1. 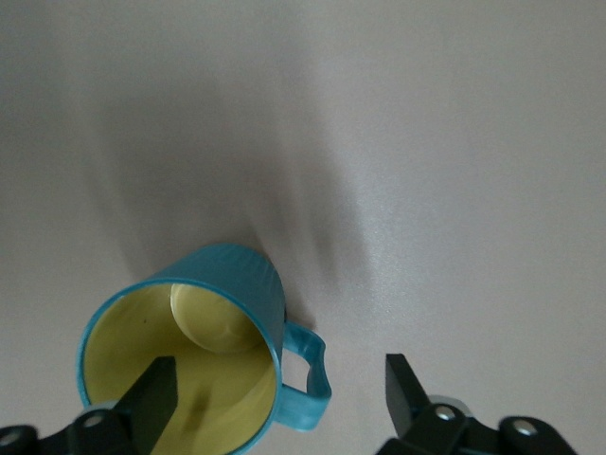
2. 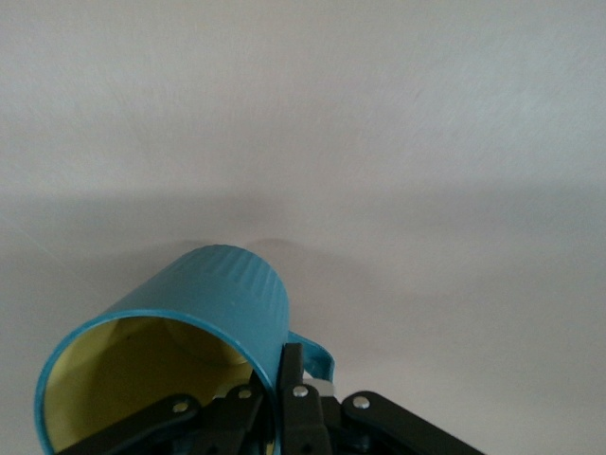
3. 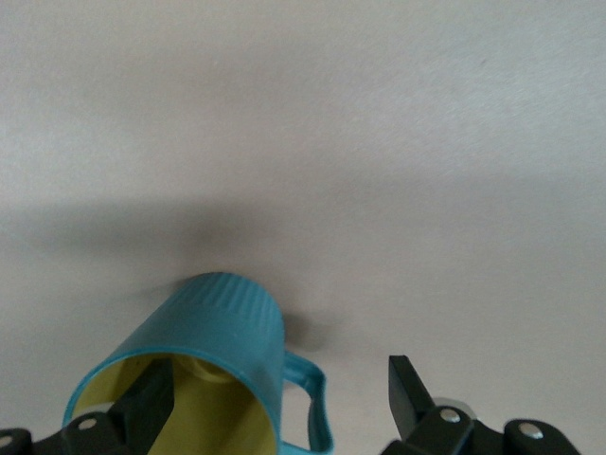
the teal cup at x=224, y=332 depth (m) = 0.159
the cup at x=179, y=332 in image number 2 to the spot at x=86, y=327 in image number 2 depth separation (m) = 0.092
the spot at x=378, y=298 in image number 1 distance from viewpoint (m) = 0.235
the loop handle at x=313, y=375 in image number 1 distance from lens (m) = 0.191
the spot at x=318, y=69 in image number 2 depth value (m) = 0.227
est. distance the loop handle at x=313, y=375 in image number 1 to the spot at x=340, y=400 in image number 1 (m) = 0.069
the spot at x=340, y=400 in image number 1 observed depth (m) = 0.245
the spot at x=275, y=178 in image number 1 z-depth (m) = 0.224
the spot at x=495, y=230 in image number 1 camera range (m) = 0.229
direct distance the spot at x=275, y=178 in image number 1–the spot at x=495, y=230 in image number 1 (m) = 0.142
